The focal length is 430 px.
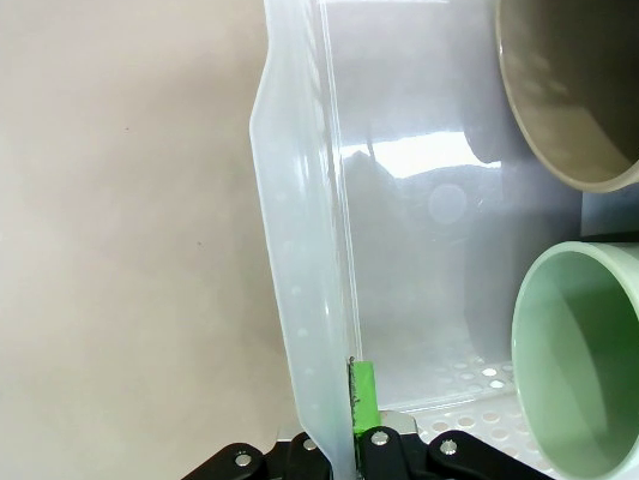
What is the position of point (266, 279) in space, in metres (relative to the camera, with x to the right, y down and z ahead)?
(-0.021, 0.015, 0.170)

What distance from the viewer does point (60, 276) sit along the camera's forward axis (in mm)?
169

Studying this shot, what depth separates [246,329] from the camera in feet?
0.58

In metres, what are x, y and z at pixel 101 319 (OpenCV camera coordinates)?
(-0.097, 0.035, 0.174)

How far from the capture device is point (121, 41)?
5.61 inches

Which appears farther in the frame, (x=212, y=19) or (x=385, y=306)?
(x=385, y=306)

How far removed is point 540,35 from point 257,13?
4.16 inches

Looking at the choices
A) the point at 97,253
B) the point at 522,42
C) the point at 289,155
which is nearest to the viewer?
the point at 289,155

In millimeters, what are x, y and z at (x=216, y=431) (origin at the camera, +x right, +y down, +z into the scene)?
(-50, 92, 192)

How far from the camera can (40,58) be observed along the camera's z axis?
0.14 m

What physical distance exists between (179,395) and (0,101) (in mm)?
157

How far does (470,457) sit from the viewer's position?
0.09 meters

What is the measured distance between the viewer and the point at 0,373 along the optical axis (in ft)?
0.60

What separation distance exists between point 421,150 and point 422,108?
0.02 m

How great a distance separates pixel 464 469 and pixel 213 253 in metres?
0.12

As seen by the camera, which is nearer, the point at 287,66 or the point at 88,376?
the point at 287,66

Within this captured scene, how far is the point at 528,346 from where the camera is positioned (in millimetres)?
158

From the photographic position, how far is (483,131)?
0.16 m

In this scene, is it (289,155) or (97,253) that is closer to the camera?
(289,155)

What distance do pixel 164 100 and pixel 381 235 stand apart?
0.321 feet

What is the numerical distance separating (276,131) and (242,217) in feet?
0.29

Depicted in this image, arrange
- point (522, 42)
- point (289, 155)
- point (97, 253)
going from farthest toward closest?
point (97, 253)
point (522, 42)
point (289, 155)

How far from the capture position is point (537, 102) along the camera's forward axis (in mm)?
141
